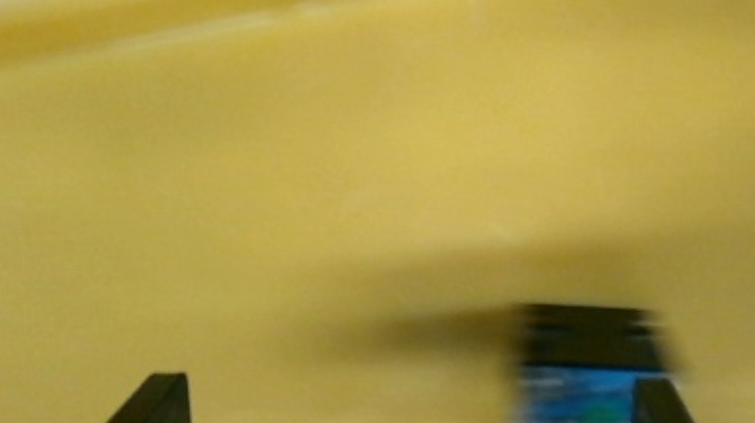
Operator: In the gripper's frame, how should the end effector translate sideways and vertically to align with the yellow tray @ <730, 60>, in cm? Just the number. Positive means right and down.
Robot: [7.2, -7.1]
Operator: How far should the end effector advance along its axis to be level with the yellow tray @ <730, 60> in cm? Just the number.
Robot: 2.3
